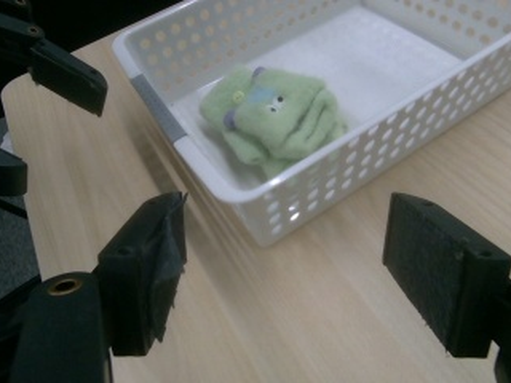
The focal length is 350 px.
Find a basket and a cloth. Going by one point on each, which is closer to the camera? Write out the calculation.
Basket: pixel (414, 59), depth ≈ 33.5 cm
Cloth: pixel (269, 107), depth ≈ 26.1 cm
Compare the depths: 26.1 < 33.5
Answer: cloth
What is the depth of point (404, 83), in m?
0.320
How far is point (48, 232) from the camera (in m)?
0.292
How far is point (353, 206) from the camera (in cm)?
25.9
